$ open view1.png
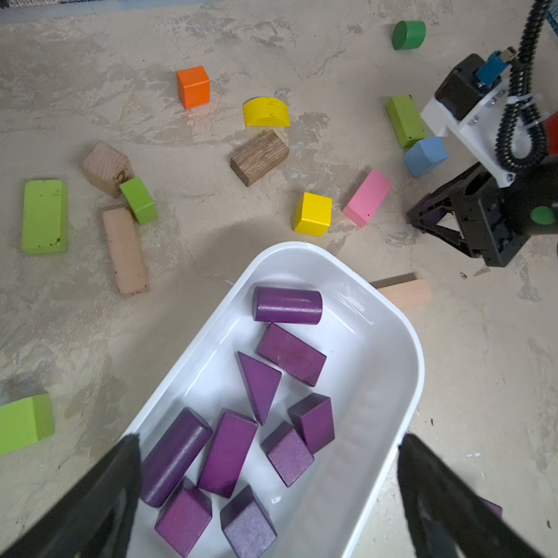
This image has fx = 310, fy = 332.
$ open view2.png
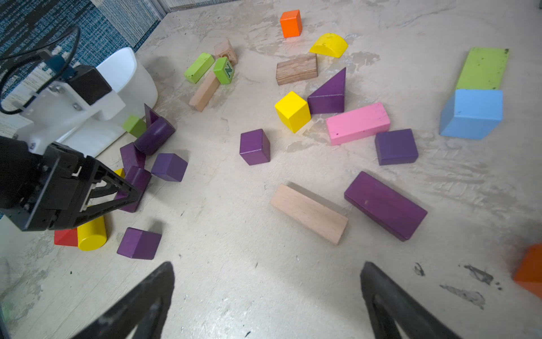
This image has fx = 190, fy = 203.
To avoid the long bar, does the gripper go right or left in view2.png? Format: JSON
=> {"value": "left"}
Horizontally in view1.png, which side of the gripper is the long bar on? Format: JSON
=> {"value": "left"}
